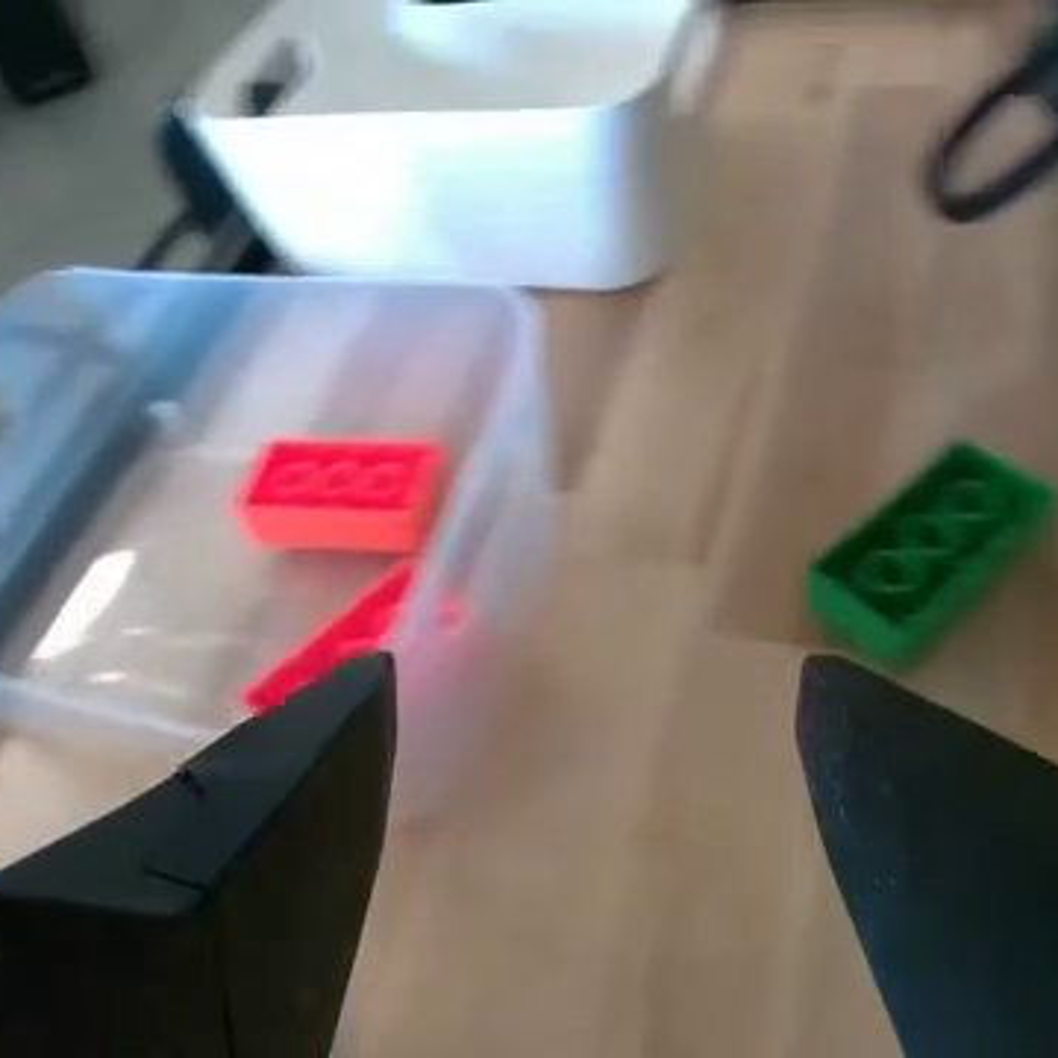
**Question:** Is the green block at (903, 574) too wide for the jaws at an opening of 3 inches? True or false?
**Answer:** False.

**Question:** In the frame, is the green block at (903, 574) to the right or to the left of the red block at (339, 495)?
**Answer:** Right.

